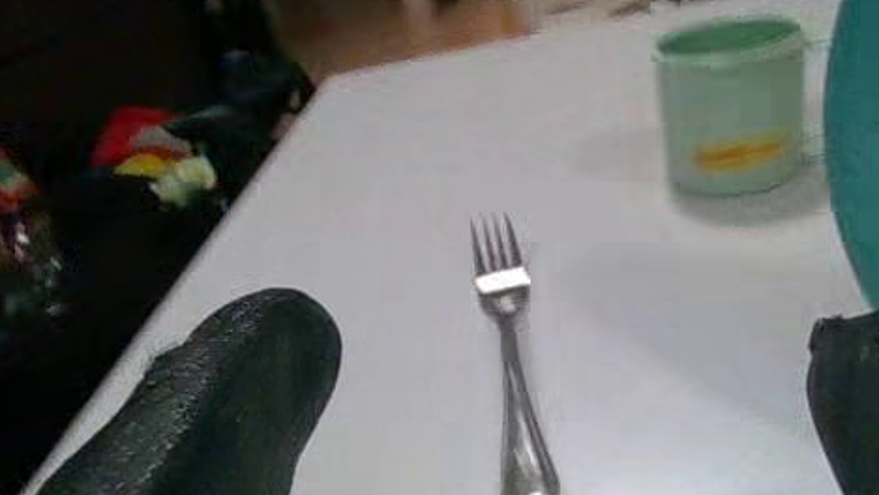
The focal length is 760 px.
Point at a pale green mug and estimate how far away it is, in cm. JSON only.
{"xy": [730, 104], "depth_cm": 39.3}
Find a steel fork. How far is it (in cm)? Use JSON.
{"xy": [514, 387], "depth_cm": 32.5}
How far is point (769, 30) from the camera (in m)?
0.424
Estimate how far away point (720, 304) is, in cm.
34.0
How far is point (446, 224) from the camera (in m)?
0.471
